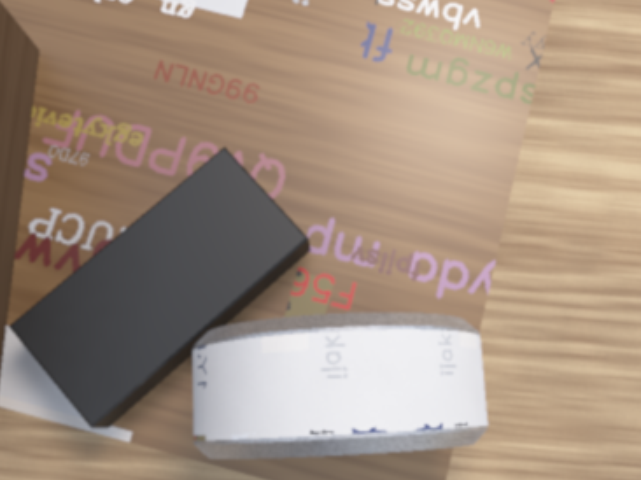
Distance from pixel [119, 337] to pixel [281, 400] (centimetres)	8.6
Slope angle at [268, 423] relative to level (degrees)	25
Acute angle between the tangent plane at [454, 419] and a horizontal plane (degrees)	44
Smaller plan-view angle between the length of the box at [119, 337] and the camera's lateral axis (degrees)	42
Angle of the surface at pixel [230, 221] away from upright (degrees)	90
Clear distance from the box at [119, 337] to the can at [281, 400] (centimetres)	1.0
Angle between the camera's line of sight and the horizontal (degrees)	78
